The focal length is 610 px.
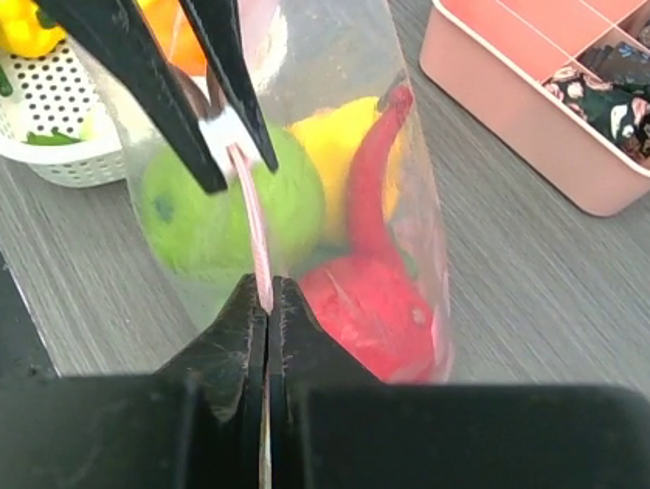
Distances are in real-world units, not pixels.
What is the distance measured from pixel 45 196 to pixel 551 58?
0.423 meters

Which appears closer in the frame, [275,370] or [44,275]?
[275,370]

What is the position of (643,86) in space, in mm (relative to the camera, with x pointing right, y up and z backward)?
(236, 118, -462)

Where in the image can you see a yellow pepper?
(326, 143)

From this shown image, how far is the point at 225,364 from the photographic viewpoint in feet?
0.298

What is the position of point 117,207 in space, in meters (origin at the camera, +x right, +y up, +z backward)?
(-0.163, 0.029, -0.465)

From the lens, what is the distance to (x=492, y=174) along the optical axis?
520 millimetres

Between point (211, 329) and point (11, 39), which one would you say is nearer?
point (211, 329)

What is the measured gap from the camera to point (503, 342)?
45.9 cm

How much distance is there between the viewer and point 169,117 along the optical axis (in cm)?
13.2

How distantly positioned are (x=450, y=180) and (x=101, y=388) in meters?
0.495

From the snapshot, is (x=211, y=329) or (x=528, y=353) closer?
(x=211, y=329)

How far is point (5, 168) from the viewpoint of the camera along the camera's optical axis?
18.40 inches

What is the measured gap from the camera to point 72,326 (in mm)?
423

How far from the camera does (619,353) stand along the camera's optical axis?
1.533 ft

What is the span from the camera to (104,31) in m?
0.114

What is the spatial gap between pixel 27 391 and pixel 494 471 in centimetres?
2.7

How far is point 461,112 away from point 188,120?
0.443 m
